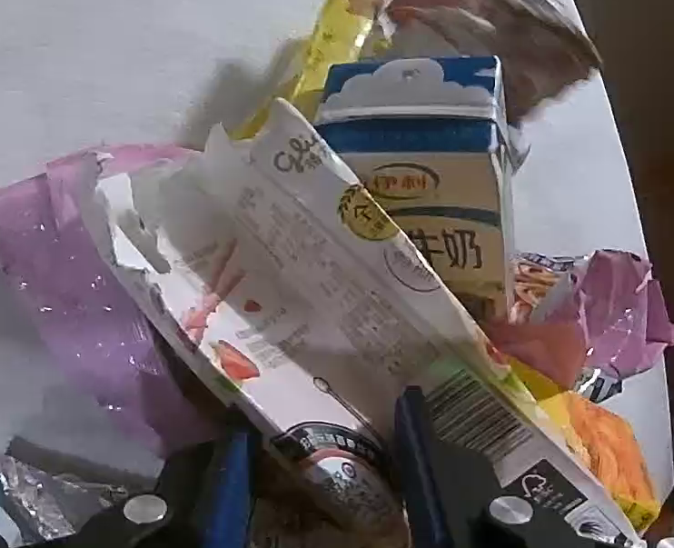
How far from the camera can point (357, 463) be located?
113 millimetres

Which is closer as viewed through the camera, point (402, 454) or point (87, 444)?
point (402, 454)

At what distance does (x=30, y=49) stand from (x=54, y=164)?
0.042 metres

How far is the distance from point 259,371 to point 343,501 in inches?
1.29

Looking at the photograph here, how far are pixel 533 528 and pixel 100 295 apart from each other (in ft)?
0.370

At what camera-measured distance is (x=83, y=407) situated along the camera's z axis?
140mm

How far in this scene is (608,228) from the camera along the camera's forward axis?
0.365 meters

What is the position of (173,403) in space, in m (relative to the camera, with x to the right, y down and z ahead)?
(-0.040, 0.032, 0.133)

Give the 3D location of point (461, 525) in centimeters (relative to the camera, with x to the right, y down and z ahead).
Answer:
(1.9, 3.8, 7.7)

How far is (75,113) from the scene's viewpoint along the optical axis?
0.150 meters

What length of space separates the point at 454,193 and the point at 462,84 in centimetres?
3.1

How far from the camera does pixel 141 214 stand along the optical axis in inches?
4.88

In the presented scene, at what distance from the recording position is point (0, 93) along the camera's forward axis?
136mm

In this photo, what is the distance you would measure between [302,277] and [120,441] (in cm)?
7.3

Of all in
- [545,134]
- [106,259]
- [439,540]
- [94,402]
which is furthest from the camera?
[545,134]

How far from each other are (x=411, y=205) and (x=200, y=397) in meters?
0.069

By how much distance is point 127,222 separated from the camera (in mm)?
122

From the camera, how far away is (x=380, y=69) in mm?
146

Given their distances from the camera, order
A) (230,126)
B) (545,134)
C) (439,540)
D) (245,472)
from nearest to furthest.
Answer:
(439,540), (245,472), (230,126), (545,134)

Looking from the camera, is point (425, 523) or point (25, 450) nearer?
point (425, 523)

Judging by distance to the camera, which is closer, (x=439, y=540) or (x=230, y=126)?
(x=439, y=540)

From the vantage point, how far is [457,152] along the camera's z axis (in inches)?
5.04

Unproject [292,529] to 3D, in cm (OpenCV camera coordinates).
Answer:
(-1.0, 5.9, 12.0)
